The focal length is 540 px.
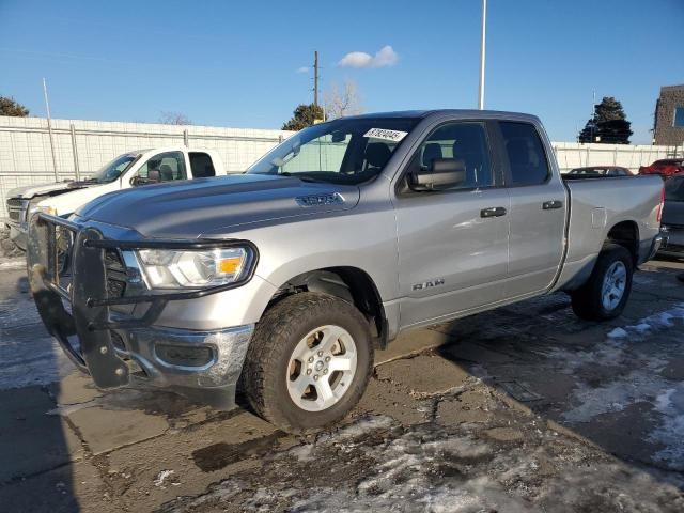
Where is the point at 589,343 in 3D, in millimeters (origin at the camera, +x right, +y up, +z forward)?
(2246, -791, 4902)

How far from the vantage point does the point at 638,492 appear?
2660 millimetres

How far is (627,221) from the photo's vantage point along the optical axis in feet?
18.0

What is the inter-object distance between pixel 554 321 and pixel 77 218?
180 inches

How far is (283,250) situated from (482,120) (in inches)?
87.7

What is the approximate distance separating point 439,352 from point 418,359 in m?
0.27

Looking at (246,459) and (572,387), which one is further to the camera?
(572,387)

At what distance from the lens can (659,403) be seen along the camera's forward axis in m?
3.67

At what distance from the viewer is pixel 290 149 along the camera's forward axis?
175 inches

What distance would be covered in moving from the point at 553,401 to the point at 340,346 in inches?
61.9

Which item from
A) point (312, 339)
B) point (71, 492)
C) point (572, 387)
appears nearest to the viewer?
point (71, 492)

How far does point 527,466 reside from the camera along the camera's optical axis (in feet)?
9.50

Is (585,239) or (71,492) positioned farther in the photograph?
(585,239)

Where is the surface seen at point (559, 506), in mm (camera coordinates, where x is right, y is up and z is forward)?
(1027, -1179, 2551)

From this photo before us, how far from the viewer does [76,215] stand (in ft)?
11.3

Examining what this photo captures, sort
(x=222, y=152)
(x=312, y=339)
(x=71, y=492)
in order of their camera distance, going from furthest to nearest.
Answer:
(x=222, y=152) > (x=312, y=339) > (x=71, y=492)

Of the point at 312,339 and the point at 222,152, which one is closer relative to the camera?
the point at 312,339

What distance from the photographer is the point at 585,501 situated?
2.58 m

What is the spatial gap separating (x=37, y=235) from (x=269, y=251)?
1.64 meters

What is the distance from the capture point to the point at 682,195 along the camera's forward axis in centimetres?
865

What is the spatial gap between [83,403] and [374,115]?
2.98m

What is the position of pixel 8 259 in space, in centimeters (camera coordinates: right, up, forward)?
(-607, -5, 981)

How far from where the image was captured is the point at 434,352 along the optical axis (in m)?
4.72
